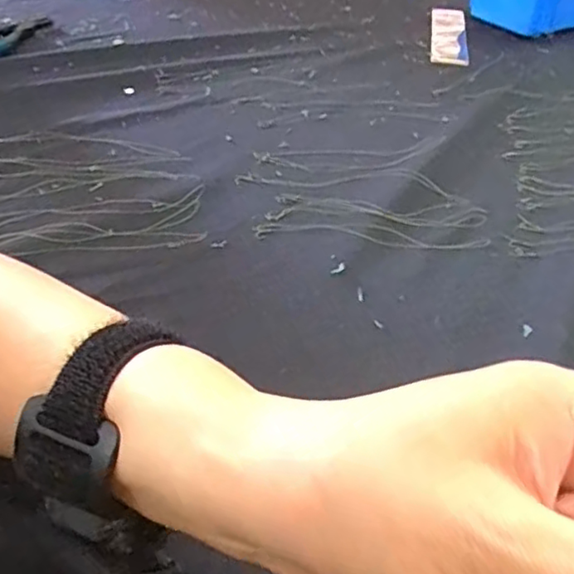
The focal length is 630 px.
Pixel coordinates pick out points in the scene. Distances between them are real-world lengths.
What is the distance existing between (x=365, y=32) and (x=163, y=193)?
0.417 m

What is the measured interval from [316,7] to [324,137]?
34.0 centimetres

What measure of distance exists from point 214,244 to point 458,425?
282 mm

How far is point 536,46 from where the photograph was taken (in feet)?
2.428

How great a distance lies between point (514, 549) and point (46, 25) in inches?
28.44

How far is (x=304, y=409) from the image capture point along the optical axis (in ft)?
0.573

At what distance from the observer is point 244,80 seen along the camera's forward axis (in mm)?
620

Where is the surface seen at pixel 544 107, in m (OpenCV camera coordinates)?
(0.245, -0.171, 0.603)

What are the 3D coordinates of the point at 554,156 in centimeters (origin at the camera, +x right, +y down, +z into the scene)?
(22.5, -11.0, 53.5)

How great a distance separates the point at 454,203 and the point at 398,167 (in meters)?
0.057

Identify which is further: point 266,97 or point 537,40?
point 537,40

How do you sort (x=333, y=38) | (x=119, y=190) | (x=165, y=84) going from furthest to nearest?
(x=333, y=38)
(x=165, y=84)
(x=119, y=190)

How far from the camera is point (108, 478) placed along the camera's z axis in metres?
0.193

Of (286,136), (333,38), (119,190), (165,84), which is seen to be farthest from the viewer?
(333,38)

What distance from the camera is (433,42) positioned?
28.18 inches

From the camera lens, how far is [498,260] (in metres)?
0.424

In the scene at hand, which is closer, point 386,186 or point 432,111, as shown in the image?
point 386,186

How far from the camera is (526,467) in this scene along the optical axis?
15.0cm

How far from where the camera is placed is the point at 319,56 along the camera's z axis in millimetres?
675

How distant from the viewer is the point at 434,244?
43.2cm

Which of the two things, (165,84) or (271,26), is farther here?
(271,26)

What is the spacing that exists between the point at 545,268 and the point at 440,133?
18.0 centimetres

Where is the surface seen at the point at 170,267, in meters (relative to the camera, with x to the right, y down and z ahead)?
(-0.073, -0.012, 0.394)
